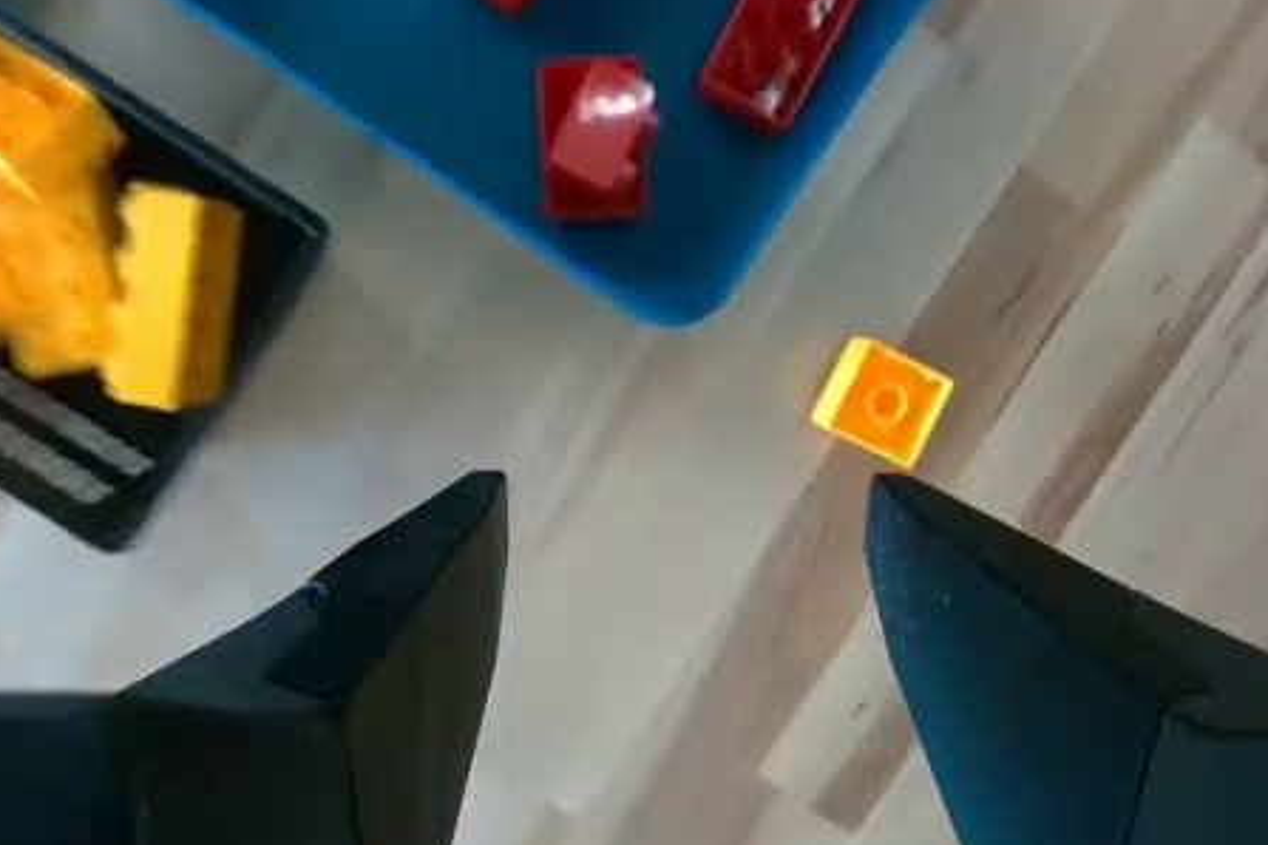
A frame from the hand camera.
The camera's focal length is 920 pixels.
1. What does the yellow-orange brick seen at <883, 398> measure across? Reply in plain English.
Approximately 3.8 centimeters.
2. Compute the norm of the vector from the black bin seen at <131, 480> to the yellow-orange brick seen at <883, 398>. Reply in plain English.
Estimated: 24.1 centimeters.
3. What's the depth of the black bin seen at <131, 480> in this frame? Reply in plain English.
The camera is 28.3 centimeters from the black bin seen at <131, 480>.
